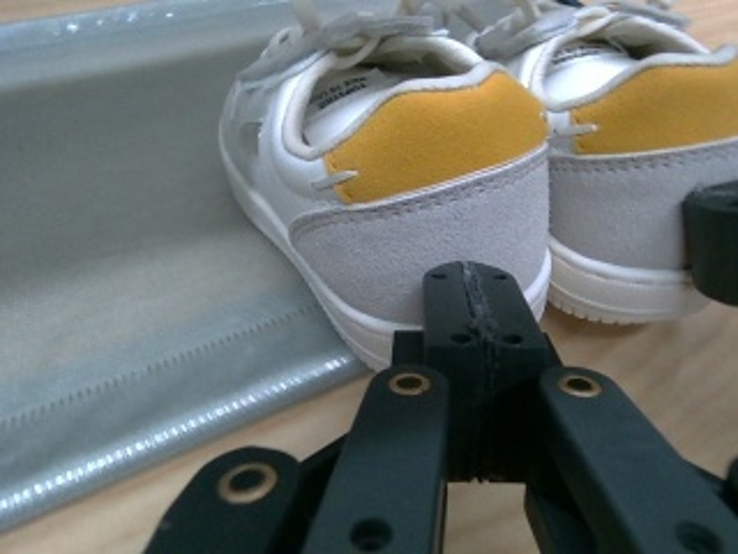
**Question:** Checking: how far is the surface at (111, 338) from my camera right now in centimeters?
**Answer:** About 15.5 cm.

**Question:** Determine the distance from the surface at (102, 402) to the surface at (111, 338). I need it in centimeters.
**Answer:** About 2.2 cm.

**Question:** In terms of depth, which comes first from the camera: the surface at (208, 292) or the surface at (365, 208)?
**Answer:** The surface at (365, 208).

**Question:** distance from the surface at (236, 462) to the surface at (44, 116) in centimeters?
**Answer:** About 22.6 cm.

**Question:** camera-to-surface at (102, 402) minus camera-to-surface at (610, 229) in centimeters?
**Answer:** About 2.2 cm.

**Question:** What's the depth to the surface at (236, 462) in centimeters?
**Answer:** About 5.9 cm.

**Question:** What distance is the surface at (44, 116) from the camera at in centimeters?
**Answer:** About 22.5 cm.

